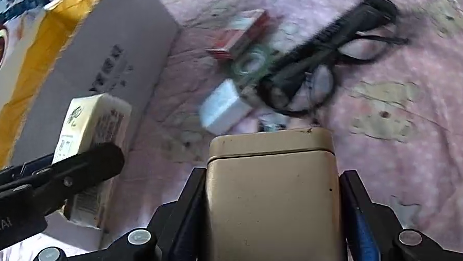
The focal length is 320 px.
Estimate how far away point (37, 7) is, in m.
0.660
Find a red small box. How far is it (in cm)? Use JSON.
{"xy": [247, 25], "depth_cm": 32.7}
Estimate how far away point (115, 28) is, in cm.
29.8
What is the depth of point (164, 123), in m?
0.316
